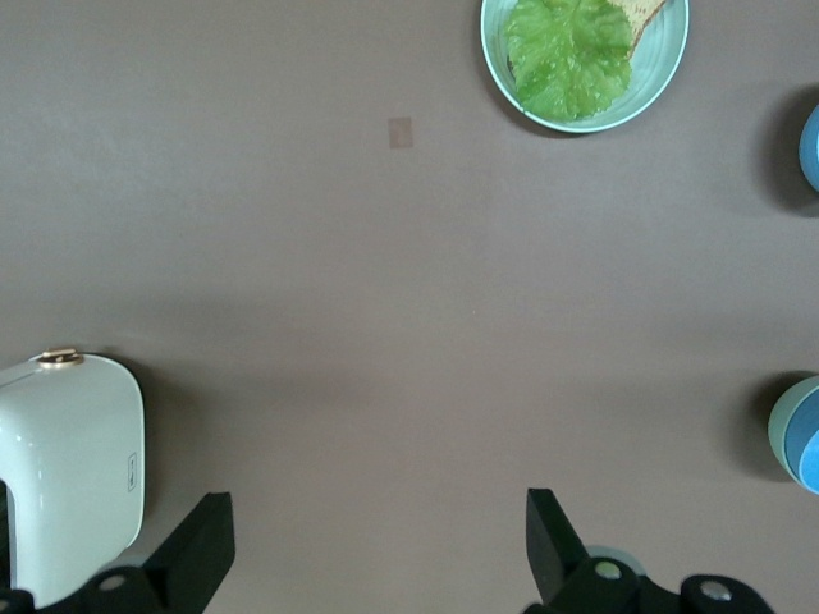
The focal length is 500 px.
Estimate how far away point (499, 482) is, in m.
0.57
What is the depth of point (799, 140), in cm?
50.6
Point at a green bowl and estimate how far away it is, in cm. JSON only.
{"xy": [778, 426], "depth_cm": 52.9}
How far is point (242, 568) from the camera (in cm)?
58.7
